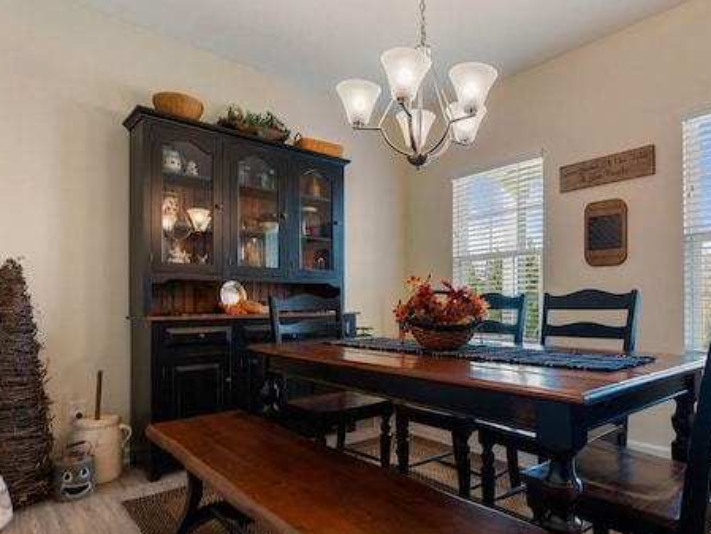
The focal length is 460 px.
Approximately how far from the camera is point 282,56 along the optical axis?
361 centimetres

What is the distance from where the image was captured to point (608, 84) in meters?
3.04

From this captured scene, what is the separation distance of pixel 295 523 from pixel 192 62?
3.34 m

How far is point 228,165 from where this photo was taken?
10.8 ft

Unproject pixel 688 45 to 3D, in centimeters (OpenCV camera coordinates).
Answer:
(206, -137, 265)

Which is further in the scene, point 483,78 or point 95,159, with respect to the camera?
point 95,159

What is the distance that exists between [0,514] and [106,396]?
0.92m

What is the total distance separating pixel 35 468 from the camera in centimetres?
250

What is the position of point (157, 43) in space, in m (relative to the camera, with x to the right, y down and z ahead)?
(-1.31, -1.51, 3.41)

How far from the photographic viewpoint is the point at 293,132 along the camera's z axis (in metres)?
4.01

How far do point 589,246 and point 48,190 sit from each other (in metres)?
3.46

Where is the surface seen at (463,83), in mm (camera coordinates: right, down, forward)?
(459, -766, 1912)

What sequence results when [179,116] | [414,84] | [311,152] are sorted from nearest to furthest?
[414,84] → [179,116] → [311,152]

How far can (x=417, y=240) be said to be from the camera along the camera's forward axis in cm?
454

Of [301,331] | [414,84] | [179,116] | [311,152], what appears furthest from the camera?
[311,152]

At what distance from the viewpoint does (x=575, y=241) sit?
319 cm

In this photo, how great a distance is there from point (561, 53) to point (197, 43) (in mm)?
2635

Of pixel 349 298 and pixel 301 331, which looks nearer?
pixel 301 331

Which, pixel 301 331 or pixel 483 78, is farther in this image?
pixel 301 331

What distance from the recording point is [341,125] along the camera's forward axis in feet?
14.1

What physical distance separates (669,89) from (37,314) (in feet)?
13.3

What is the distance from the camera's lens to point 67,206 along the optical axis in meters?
3.05

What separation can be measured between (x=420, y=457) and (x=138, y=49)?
3273 mm
